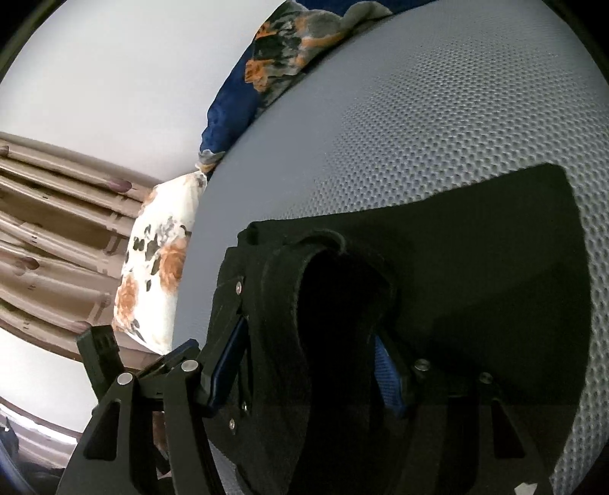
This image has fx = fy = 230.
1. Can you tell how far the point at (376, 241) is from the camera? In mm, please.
132
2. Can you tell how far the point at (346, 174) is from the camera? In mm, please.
177
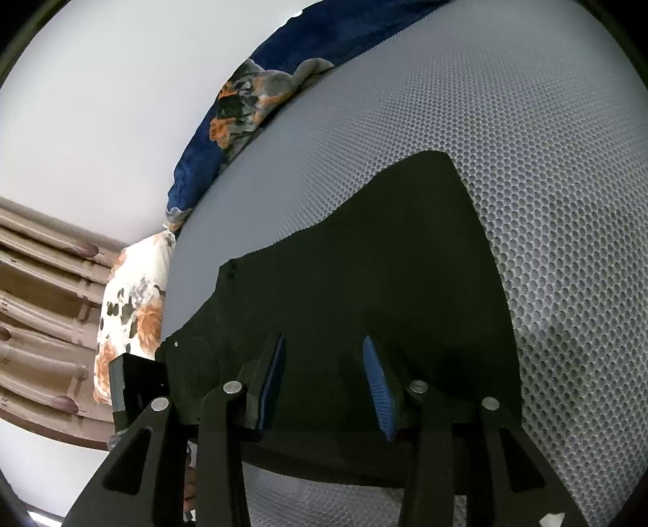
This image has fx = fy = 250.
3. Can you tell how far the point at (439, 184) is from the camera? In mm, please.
148
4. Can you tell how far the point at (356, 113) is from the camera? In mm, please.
242
